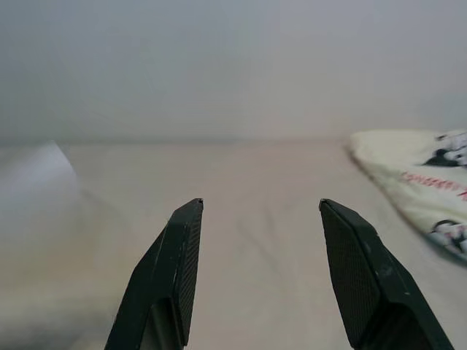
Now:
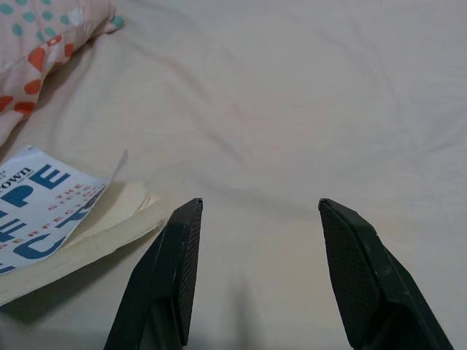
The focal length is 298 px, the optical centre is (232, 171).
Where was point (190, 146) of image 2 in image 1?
out of view
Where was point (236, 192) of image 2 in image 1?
out of view
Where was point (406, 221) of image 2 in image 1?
out of view
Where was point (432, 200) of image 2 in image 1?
out of view
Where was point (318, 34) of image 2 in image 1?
[239, 231]
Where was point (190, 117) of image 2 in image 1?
out of view
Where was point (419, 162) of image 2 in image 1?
out of view
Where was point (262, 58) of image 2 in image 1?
hidden
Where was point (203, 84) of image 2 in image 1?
hidden
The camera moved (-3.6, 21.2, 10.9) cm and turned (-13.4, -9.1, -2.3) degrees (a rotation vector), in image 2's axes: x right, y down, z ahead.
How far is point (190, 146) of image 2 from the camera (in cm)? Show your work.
Same point in image 1: out of view, so can't triangulate
Depth by eye ≈ 32.6 cm
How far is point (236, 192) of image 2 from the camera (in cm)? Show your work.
Same point in image 1: out of view, so can't triangulate
Depth by eye ≈ 28.1 cm
